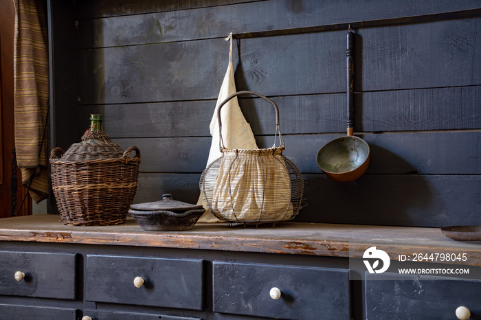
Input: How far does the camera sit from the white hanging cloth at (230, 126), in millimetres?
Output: The white hanging cloth at (230, 126) sits about 2652 millimetres away.
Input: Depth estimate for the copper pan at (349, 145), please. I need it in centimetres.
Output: Estimated at 256.2 centimetres.
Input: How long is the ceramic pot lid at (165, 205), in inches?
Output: Around 9.5 inches long.
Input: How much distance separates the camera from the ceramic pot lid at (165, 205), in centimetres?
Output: It's about 233.8 centimetres away.
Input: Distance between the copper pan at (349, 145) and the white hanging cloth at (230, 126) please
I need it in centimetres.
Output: It's about 46.1 centimetres.
